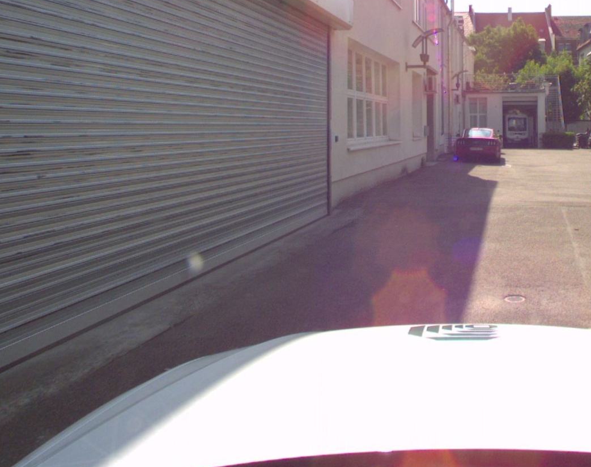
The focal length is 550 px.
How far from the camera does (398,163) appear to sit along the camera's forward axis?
48.6 feet

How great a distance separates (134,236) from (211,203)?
109 cm

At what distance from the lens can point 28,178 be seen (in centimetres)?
421

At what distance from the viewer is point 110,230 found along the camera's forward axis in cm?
497

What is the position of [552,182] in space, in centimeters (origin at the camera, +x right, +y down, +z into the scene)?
(620, -107, 1242)

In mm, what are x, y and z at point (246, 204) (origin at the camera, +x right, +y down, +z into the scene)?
(-515, -359, 6954)

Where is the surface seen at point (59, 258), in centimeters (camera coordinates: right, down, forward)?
(-154, 11, 450)

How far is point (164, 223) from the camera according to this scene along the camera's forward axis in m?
5.56

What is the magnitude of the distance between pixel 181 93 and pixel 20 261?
207cm

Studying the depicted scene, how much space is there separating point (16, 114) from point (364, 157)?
26.8ft

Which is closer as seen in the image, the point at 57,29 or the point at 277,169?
the point at 57,29

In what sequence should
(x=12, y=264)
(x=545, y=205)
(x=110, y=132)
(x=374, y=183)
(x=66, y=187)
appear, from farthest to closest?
(x=374, y=183) → (x=545, y=205) → (x=110, y=132) → (x=66, y=187) → (x=12, y=264)

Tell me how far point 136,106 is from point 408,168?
39.3ft

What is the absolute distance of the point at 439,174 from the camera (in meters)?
15.4

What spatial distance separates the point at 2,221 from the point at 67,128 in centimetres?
77

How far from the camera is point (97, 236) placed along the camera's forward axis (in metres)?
4.84

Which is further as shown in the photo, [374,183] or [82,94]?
[374,183]

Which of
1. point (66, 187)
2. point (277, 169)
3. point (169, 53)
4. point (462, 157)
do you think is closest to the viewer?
point (66, 187)

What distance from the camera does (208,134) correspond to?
6.11 meters

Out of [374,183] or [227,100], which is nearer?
[227,100]

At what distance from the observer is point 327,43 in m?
9.11

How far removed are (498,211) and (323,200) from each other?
2.93 m

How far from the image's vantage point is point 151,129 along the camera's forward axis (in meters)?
5.36
